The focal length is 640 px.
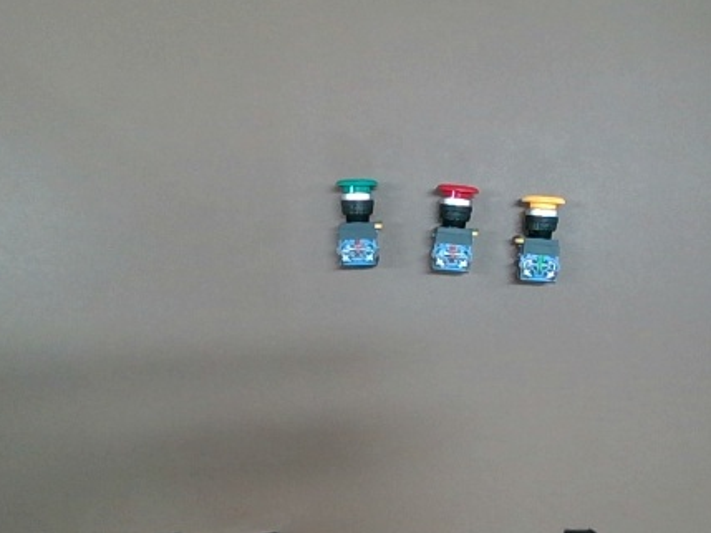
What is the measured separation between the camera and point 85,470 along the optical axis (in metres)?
0.621

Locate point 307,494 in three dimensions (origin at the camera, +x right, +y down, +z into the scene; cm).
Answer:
(-4.5, 21.7, 60.4)

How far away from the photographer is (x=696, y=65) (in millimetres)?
573

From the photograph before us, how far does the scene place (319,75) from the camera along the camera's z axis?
602mm

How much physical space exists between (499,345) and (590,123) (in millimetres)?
222

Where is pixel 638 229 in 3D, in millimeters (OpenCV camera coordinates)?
(264, -35, 578)

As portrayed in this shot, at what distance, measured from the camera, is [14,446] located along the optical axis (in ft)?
2.056

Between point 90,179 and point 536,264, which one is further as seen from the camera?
point 90,179

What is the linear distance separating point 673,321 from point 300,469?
38.0 centimetres

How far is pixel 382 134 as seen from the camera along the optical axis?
0.598m

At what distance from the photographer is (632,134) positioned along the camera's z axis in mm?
578

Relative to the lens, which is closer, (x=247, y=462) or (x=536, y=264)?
(x=536, y=264)

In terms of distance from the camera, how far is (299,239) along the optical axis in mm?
605

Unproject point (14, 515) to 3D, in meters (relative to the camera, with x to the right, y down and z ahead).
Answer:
(-0.325, 0.239, 0.627)

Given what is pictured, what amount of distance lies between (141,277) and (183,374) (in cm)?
9.9

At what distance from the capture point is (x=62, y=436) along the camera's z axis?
62.3 centimetres

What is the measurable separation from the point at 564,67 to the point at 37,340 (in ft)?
1.808

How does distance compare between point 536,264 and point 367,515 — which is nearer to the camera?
point 536,264

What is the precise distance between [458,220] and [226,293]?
0.225 meters

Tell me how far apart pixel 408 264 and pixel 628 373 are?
9.17 inches

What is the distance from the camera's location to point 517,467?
58.8cm
